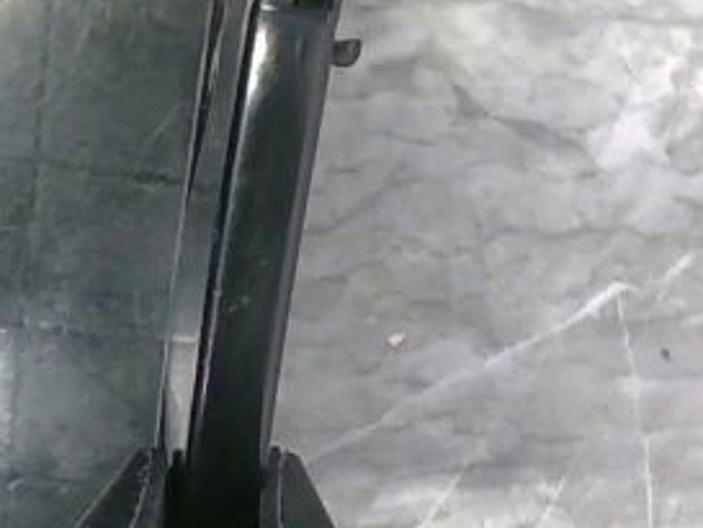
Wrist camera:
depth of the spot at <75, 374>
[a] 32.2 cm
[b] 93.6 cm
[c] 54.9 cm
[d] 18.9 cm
d
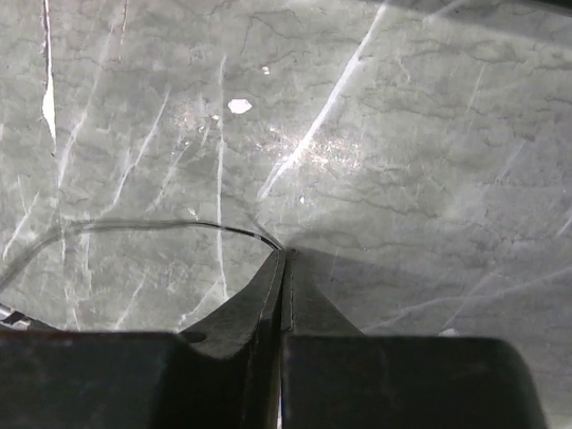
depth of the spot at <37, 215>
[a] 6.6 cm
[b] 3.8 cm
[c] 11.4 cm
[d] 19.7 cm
d
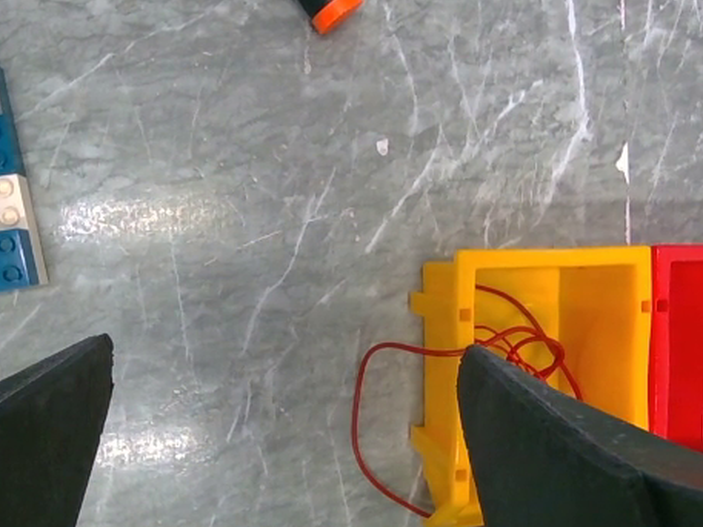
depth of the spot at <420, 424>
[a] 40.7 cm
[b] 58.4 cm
a
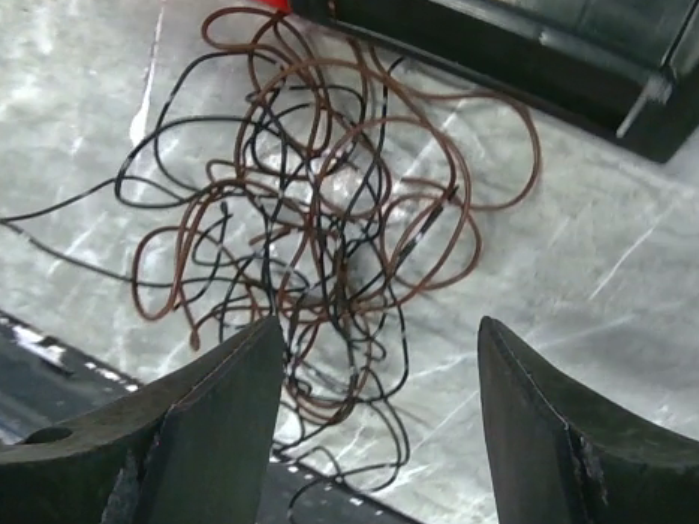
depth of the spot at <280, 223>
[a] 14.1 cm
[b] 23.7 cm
b
